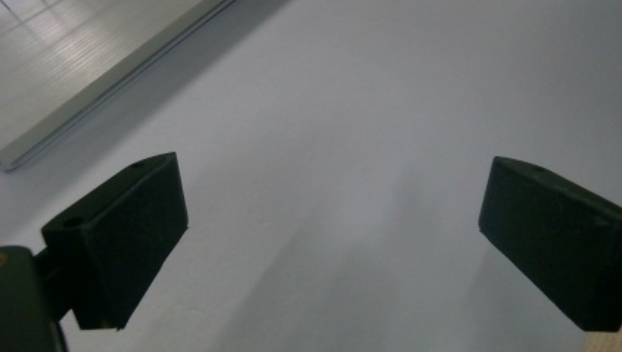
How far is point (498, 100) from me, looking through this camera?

16.9 cm

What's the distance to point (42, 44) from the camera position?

22.3 cm

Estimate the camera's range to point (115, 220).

6.8 cm

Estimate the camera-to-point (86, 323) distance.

6.6 cm

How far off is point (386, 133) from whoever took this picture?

16.5 cm

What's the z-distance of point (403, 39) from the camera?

20.3 cm

